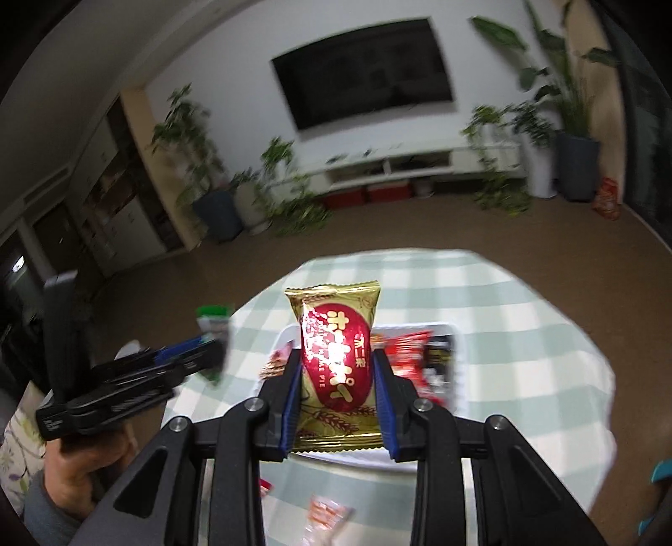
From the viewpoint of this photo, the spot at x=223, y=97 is 1.78 metres away.
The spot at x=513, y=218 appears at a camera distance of 1.35 metres.
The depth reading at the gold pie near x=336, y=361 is 0.11 metres.
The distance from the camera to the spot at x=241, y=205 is 2.15 metres.
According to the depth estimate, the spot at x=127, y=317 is 2.01 metres from the camera.
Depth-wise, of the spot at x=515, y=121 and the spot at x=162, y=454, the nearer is the spot at x=162, y=454.
